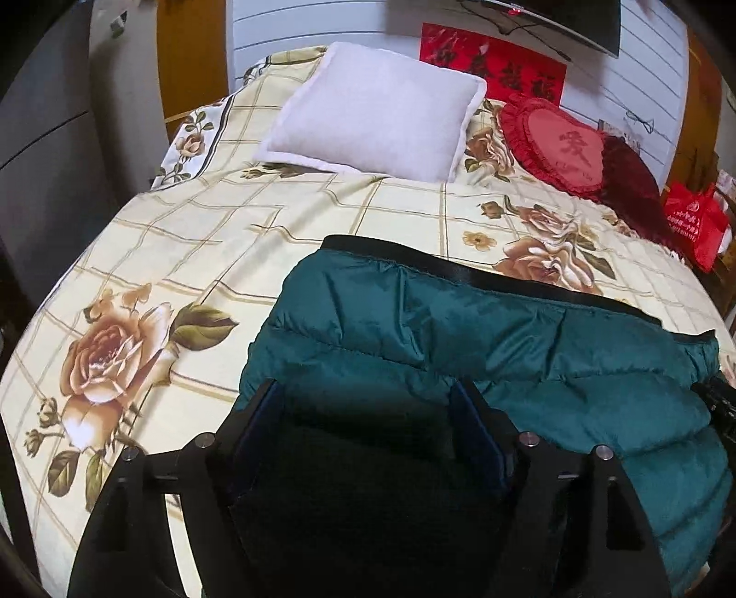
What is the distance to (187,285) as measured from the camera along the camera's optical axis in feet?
0.82

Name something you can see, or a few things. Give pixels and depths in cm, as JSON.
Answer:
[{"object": "white pillow", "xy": [373, 111], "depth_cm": 43.9}, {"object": "bed", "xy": [193, 258], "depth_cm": 28.1}, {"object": "teal puffer jacket", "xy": [506, 364], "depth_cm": 12.9}]

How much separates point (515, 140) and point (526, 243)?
0.57 meters

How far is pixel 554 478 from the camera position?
0.170 ft

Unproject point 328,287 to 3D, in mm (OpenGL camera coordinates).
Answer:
(-18, 10, -131)

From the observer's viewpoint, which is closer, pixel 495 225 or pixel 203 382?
pixel 203 382

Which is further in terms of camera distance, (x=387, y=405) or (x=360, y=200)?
(x=360, y=200)

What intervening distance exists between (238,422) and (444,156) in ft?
1.82

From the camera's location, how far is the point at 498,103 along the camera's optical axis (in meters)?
0.63

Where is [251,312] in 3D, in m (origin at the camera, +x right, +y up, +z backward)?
(-0.103, -0.003, -0.237)

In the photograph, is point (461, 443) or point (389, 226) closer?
point (461, 443)

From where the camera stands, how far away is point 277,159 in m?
0.47

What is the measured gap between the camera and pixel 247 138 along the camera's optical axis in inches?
21.06

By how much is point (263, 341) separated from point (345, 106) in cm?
50.5

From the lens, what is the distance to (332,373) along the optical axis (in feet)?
0.39

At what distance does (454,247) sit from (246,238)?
241 mm

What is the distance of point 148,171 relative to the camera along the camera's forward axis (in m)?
0.92

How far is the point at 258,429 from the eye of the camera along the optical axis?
83 mm
